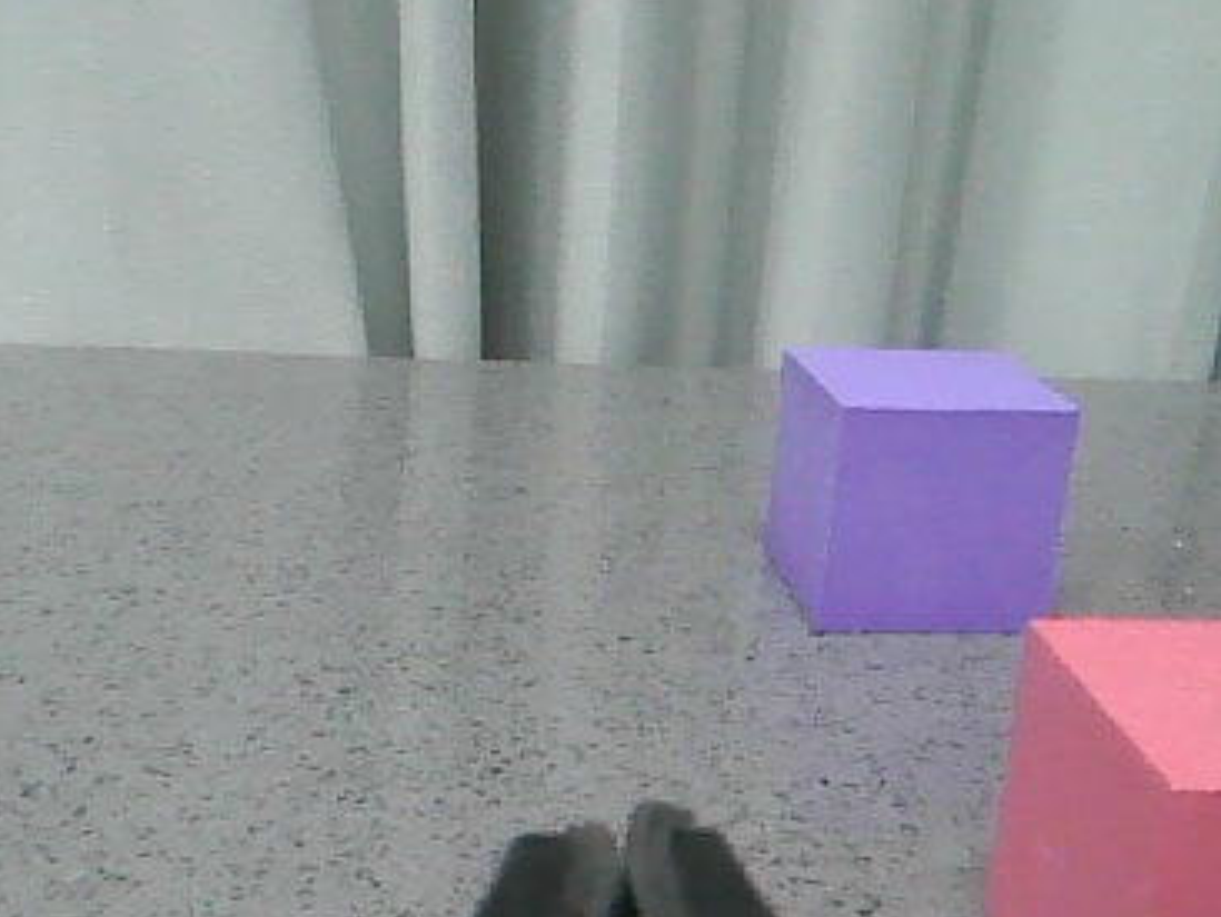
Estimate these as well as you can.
Is the purple cube at (919,458) narrow enough for fingers limited to a 100 millimetres opening?
(A) No
(B) Yes

B

Which side of the image should the purple cube at (919,458) move toward to become horizontally centred?
(A) right
(B) left

B

